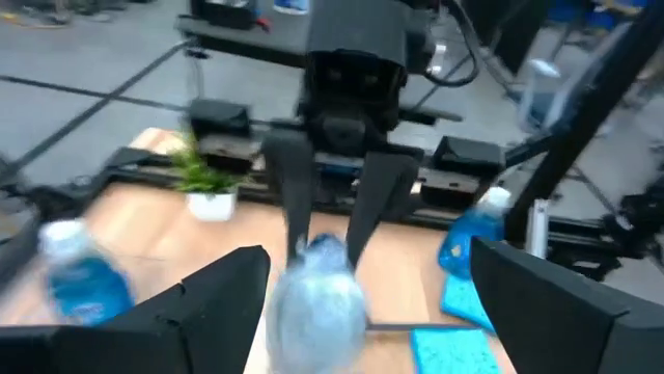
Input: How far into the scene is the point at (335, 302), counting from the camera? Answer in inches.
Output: 3.9in
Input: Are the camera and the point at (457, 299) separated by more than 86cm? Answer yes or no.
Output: no
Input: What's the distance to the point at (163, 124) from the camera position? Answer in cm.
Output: 226.3cm
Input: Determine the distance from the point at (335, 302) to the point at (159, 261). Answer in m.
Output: 0.452m
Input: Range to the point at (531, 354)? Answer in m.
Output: 0.078m
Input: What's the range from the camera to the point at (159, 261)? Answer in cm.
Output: 47.2cm
